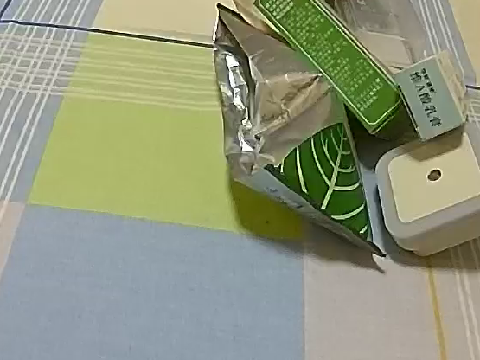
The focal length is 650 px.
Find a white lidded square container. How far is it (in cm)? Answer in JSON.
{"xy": [436, 197], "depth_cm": 31.8}
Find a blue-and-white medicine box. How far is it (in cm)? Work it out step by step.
Position in the image: (433, 93)
Edge pixels: (420, 61), (448, 132)
Size in pixels = √((448 - 420)² + (132 - 61)²) = 76 px
Physical size ≈ 3.9 cm
Distance = focal length · physical size / size in pixels = 650 · 3.9 / 76 = 33.4 cm
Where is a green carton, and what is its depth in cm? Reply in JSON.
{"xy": [332, 50], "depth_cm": 36.3}
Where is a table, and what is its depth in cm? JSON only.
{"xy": [103, 241], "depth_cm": 32.2}
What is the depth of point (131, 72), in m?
0.414
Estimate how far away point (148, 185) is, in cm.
35.0
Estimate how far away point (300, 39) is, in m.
0.371
